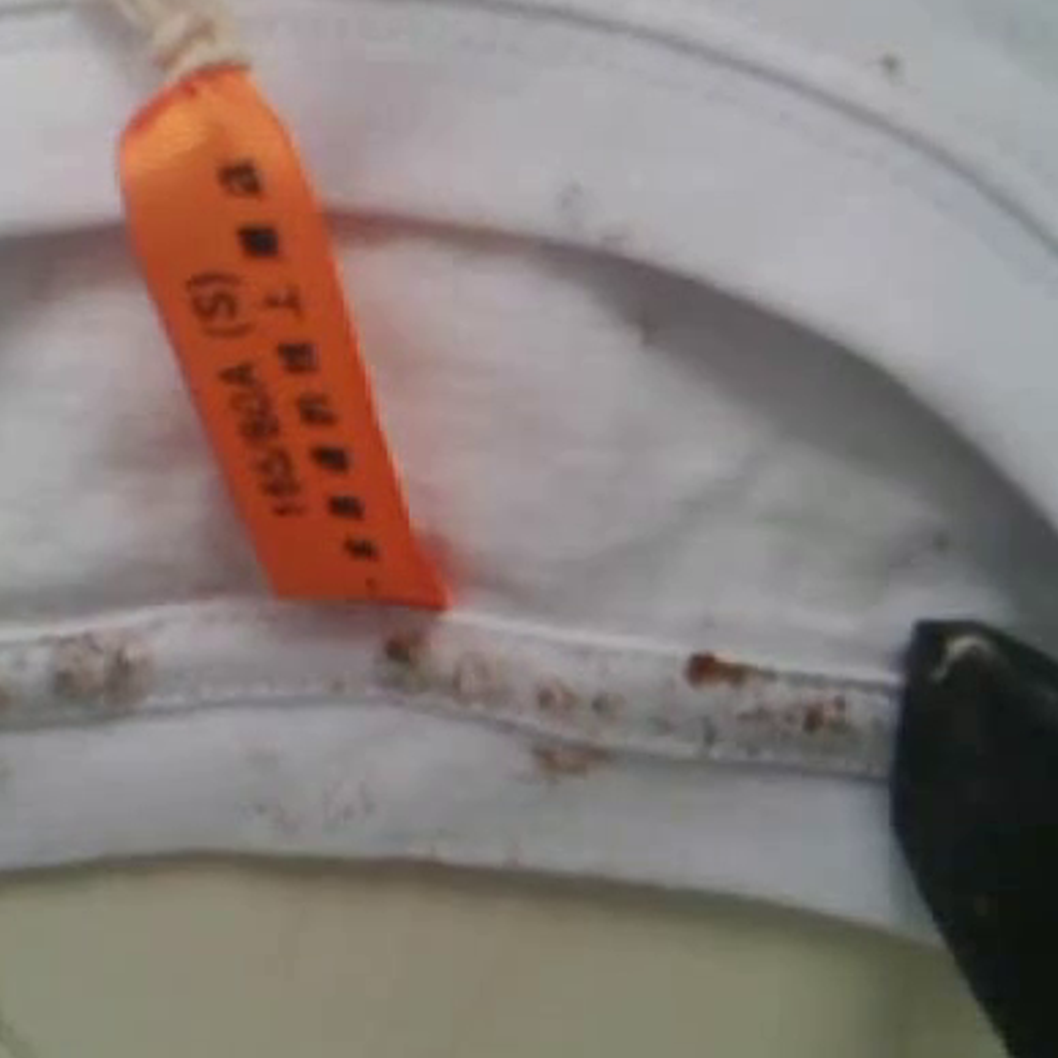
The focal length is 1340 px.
A grasp on the small orange neck tag requires a jaw opening of about 0.014m.
The small orange neck tag appears at a camera distance of 0.102m.
The longest side of the small orange neck tag is approximately 0.047m.
